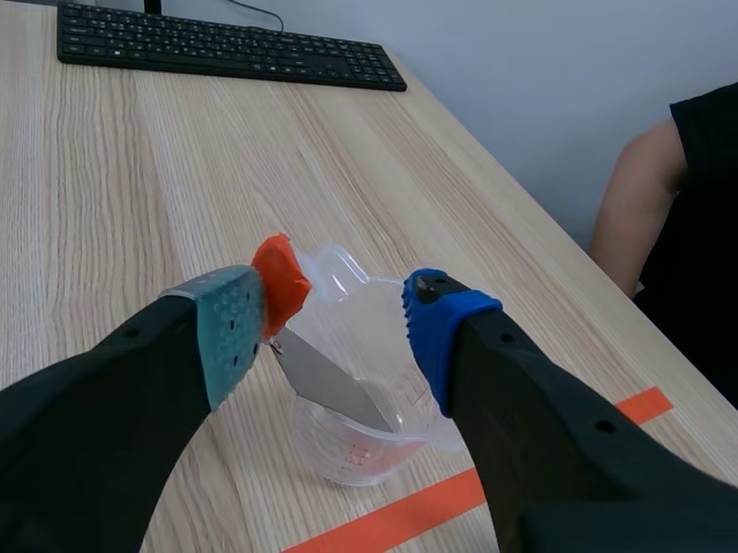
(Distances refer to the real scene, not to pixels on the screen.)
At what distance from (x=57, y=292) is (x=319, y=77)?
412 millimetres

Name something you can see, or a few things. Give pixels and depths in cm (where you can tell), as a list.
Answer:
- table (140, 173): 37.8 cm
- clear measuring cup (347, 455)
- red-handled blade (324, 381)

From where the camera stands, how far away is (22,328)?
261 millimetres

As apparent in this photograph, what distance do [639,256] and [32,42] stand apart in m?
0.73

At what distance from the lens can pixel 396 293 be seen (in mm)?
248

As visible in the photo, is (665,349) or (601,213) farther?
(601,213)

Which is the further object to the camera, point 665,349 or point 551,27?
point 551,27

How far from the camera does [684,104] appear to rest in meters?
0.48

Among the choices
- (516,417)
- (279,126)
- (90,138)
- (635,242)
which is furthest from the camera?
(635,242)

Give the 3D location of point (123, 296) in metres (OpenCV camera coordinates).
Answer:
(-0.166, 0.015, 0.294)

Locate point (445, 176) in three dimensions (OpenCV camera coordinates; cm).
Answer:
(7.9, -11.0, 51.0)

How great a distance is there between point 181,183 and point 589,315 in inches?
14.97

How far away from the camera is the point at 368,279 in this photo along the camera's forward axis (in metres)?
0.25

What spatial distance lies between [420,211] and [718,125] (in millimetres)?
324

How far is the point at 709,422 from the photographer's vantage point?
360 millimetres

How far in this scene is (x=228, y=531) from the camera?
0.22m

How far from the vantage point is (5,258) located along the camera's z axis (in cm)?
28.9

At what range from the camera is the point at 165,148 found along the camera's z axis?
16.13 inches
